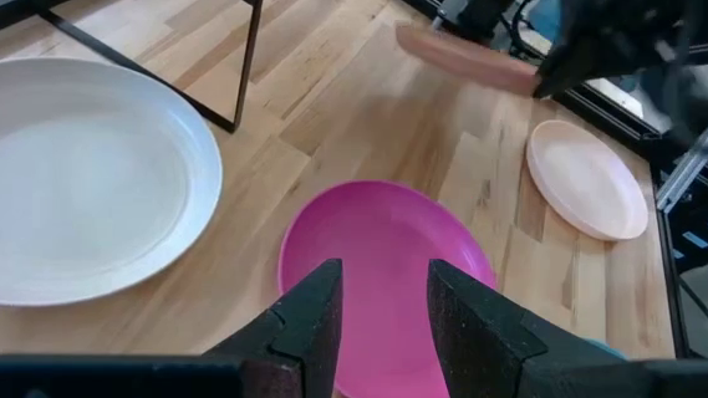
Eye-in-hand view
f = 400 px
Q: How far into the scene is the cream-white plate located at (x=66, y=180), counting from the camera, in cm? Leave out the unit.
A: 29.1
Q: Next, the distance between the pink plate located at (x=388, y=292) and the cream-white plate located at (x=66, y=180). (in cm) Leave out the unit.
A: 26.2
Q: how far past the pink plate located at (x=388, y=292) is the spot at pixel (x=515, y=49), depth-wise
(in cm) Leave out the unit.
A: 28.9
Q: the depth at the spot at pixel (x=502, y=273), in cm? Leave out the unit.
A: 40.6
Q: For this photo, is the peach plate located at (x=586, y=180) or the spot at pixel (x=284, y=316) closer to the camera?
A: spot at pixel (x=284, y=316)
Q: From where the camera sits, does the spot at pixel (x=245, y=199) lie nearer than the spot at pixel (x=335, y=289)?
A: Nope.
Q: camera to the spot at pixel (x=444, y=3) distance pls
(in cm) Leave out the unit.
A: 62.5
